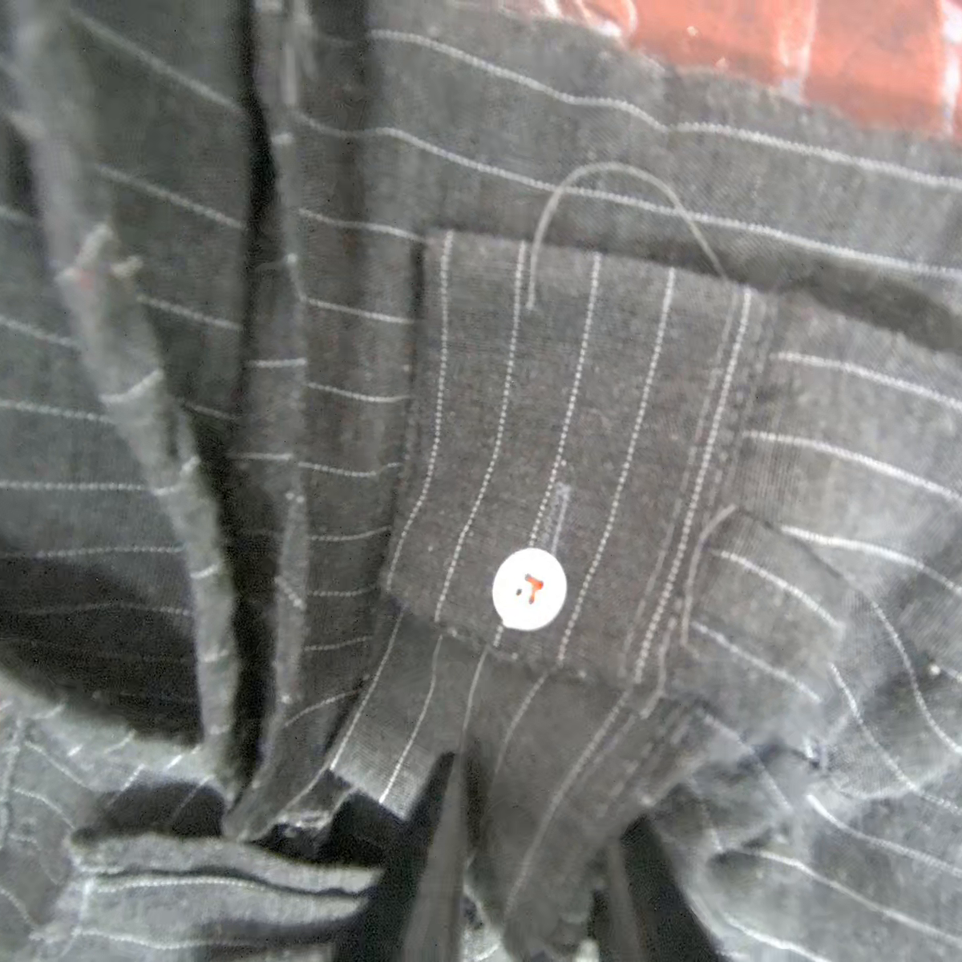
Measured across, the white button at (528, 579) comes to 0.5 inches.
